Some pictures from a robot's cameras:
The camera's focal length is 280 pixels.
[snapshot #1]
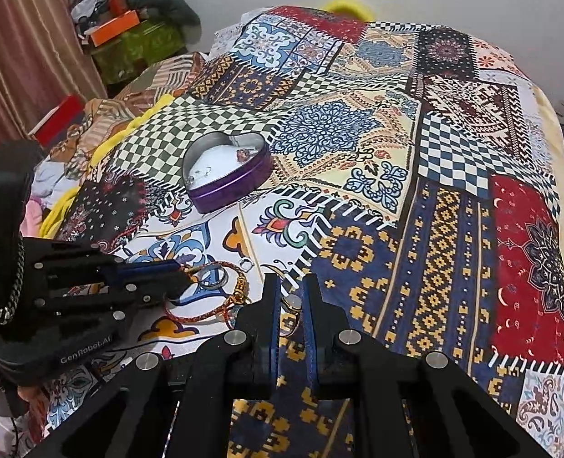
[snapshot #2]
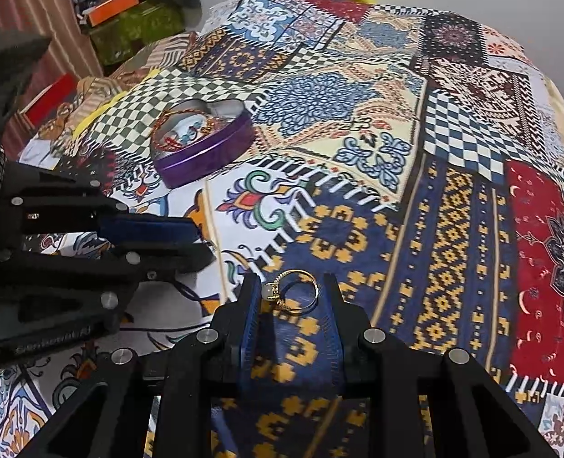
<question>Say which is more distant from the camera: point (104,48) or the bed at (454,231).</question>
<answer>Point (104,48)</answer>
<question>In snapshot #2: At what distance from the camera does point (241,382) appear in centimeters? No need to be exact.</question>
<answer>7 cm</answer>
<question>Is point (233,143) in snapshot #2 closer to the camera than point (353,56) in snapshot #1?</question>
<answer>Yep</answer>
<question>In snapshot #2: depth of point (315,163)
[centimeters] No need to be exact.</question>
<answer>19 cm</answer>
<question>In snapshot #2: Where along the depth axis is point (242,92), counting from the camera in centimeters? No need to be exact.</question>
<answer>30 cm</answer>
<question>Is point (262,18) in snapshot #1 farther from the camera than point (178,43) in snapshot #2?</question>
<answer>Nope</answer>
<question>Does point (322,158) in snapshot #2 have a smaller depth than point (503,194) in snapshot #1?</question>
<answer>Yep</answer>
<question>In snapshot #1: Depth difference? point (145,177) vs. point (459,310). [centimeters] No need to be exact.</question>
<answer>18 cm</answer>
